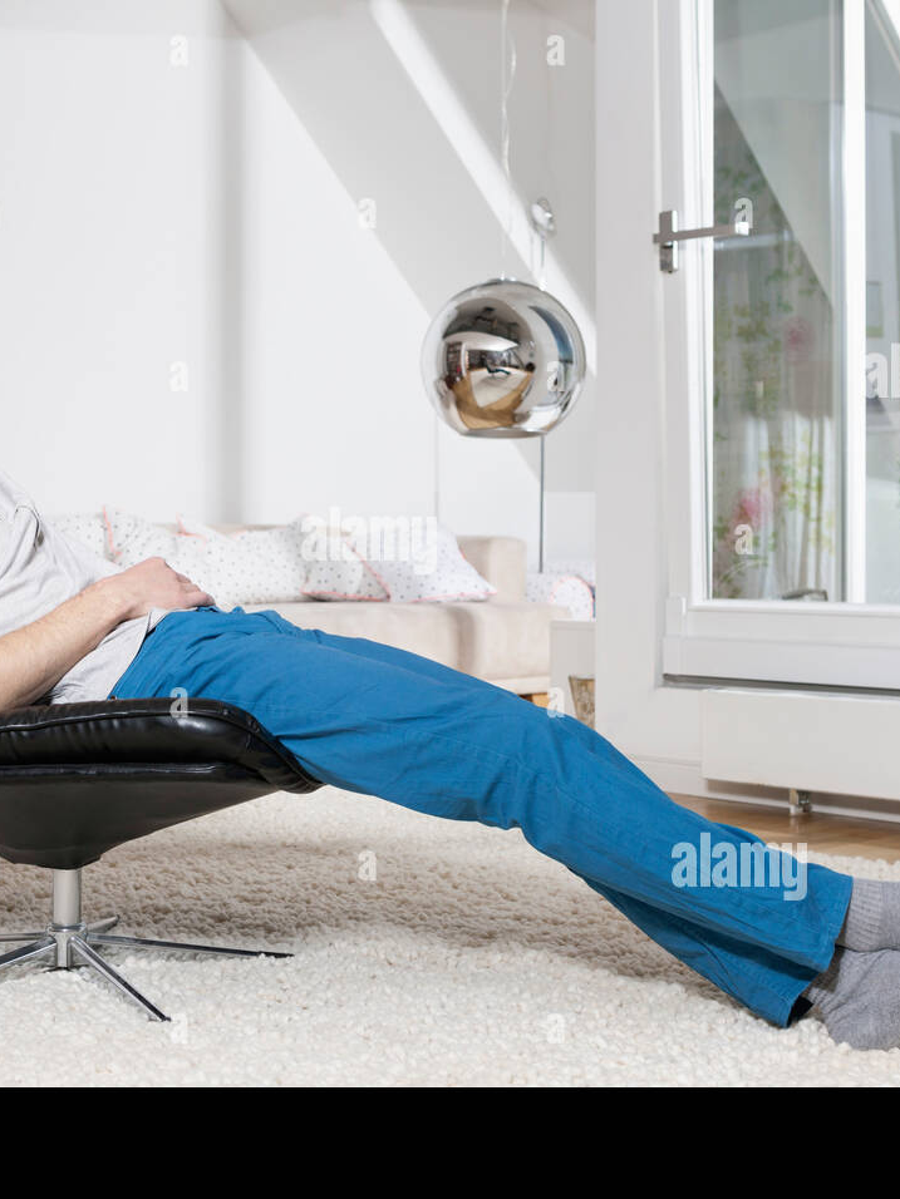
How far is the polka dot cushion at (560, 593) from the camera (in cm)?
621.1
